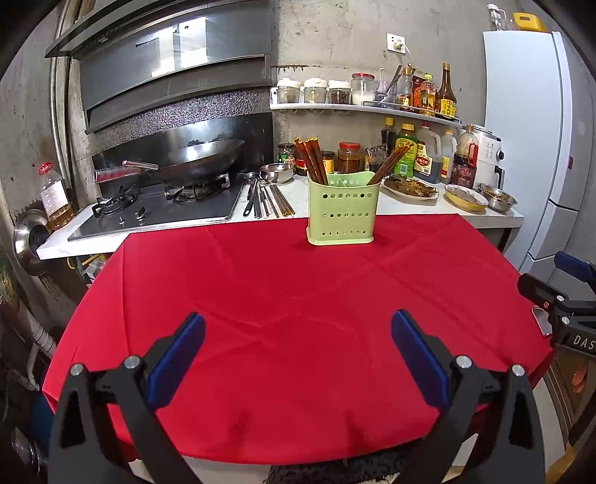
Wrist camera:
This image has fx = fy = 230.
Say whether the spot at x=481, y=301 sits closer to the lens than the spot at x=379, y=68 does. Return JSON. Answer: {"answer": true}
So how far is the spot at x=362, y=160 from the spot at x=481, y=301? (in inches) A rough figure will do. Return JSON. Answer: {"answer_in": 30}
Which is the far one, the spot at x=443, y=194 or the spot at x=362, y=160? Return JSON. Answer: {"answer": "spot at x=362, y=160"}
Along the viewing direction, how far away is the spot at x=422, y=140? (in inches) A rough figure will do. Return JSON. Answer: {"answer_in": 32}
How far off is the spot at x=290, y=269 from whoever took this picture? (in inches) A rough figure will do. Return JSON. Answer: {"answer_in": 16}
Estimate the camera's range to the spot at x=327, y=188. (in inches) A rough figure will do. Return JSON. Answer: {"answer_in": 16}
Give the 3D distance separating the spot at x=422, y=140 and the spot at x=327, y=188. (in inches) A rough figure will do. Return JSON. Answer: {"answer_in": 29}
